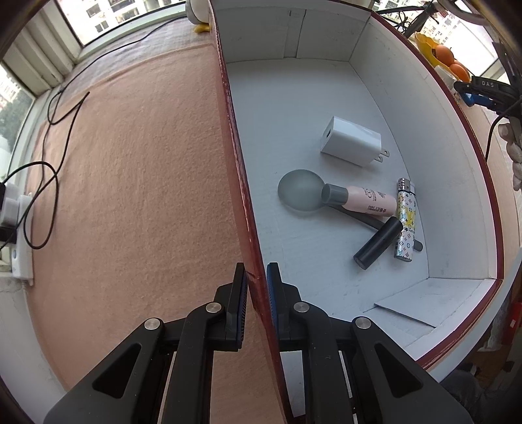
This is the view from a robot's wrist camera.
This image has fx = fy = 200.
> Depth to the white USB charger, please. In m, please. A rough figure will do. Answer in JSON.
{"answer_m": 0.14}
> Measured side to side, is the grey cap near (332, 195) larger than 0.03 m? Answer in JSON.
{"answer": false}
> How far is the patterned lighter near (406, 204) to the white USB charger near (346, 140) in m? A rough figure will do. Answer in JSON.
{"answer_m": 0.09}
